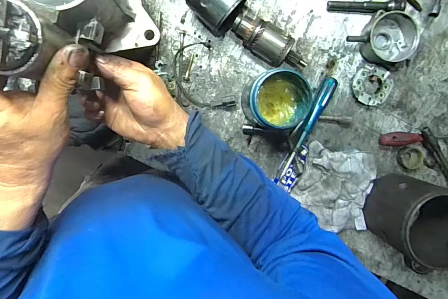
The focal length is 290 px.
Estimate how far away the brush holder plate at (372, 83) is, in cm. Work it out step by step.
Endpoints: (350, 85), (393, 85)
Physical span ≈ 7.5 cm
Span in pixels = 393 − 350 = 43 px
Depth = focal length × physical span / span in pixels = 290 × 7.5 / 43 = 50.6 cm
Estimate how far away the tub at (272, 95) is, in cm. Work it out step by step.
Endpoints: (240, 99), (312, 99)
Physical span ≈ 11.4 cm
Span in pixels = 312 − 240 = 72 px
Depth = focal length × physical span / span in pixels = 290 × 11.4 / 72 = 45.9 cm
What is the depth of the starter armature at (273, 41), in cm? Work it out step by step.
Endpoints: (235, 19), (306, 66)
Physical span ≈ 14.3 cm
Span in pixels = √((306 − 235)² + (66 − 19)²) = 85 px
Depth = focal length × physical span / span in pixels = 290 × 14.3 / 85 = 48.8 cm
